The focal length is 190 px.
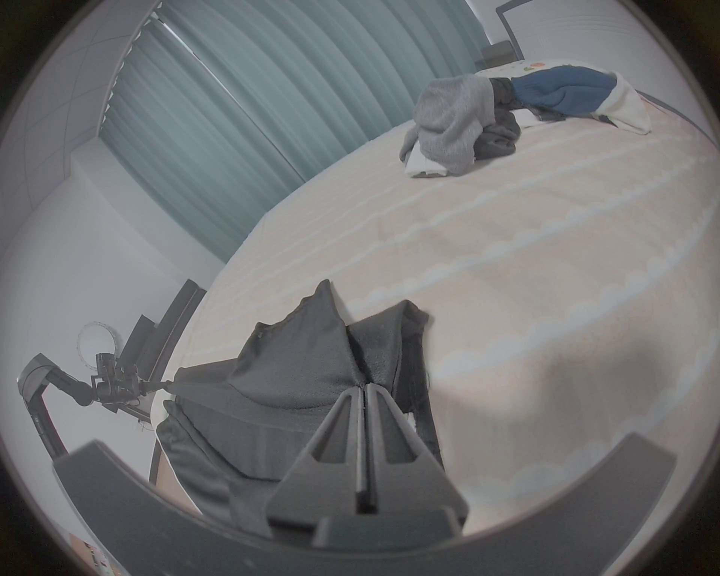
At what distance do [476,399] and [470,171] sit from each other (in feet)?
0.92

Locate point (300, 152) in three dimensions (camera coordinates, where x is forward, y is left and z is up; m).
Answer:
(1.243, 0.449, 1.025)

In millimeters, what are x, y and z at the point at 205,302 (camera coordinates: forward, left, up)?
(744, 707, -65)

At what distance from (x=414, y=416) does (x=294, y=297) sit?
0.22 m

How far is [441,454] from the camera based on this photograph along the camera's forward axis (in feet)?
0.28

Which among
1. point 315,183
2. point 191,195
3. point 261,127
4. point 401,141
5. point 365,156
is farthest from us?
point 191,195

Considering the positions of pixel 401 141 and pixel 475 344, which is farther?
pixel 401 141

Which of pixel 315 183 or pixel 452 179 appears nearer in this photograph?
pixel 452 179

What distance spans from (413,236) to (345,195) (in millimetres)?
306

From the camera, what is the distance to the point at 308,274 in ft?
0.95

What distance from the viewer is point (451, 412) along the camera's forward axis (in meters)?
0.10

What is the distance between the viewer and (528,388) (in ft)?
0.26

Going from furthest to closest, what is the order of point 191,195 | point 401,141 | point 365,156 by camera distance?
1. point 191,195
2. point 365,156
3. point 401,141

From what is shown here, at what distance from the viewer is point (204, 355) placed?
14.83 inches

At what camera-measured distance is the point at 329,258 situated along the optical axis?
283 mm

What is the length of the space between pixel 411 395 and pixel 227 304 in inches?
21.68

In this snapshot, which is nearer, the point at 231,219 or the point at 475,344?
the point at 475,344

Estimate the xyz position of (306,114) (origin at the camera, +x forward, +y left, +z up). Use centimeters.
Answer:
(103.7, 37.1, 120.2)

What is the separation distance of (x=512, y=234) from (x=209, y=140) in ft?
6.84

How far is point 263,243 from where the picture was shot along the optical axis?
662mm

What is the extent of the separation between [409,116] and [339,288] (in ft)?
4.71

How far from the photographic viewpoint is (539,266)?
11.0 centimetres

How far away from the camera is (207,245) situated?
2.04 meters
